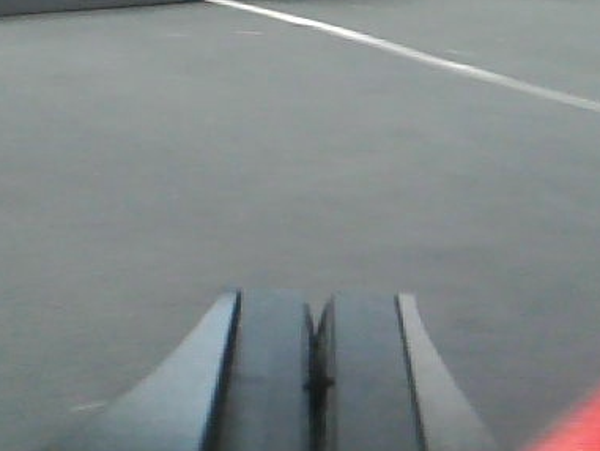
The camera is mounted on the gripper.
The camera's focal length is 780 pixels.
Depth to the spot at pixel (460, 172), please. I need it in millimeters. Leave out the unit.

590

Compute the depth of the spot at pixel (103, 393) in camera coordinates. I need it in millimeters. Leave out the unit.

335

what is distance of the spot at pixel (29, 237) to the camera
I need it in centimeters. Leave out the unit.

45.9

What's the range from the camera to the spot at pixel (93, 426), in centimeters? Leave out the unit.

9.6

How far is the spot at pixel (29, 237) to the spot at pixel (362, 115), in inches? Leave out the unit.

13.6

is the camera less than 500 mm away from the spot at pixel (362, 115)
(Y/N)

N

